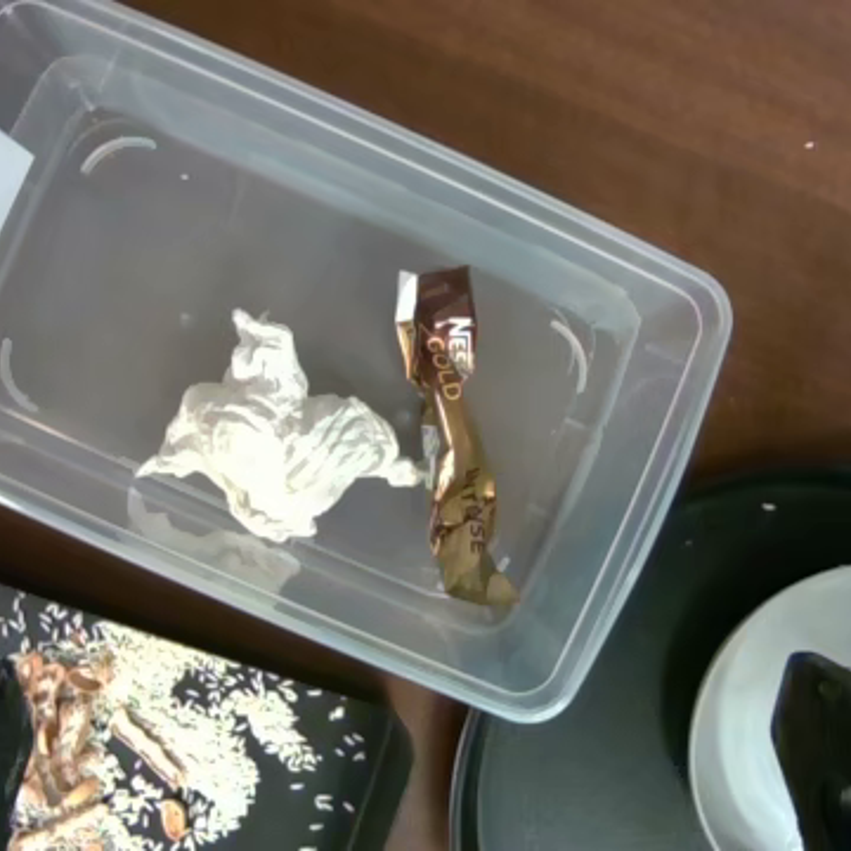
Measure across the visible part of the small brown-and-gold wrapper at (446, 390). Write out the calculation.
Actual size ≈ 15.2 cm
Edge pixels: (429, 273), (477, 601)
Apparent size = sqrt((477 - 429)^2 + (601 - 273)^2) = 331 px
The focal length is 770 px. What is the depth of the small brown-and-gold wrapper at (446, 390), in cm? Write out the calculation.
Distance from the camera = focal length * actual size / apparent size = 770 * 15.2 / 331 = 35.4 cm
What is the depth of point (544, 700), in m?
0.288
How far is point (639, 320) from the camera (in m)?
0.371
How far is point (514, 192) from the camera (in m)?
0.293
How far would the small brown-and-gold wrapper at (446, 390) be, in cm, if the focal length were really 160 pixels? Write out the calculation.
Distance from the camera = focal length * actual size / apparent size = 160 * 15.2 / 331 = 7.3 cm
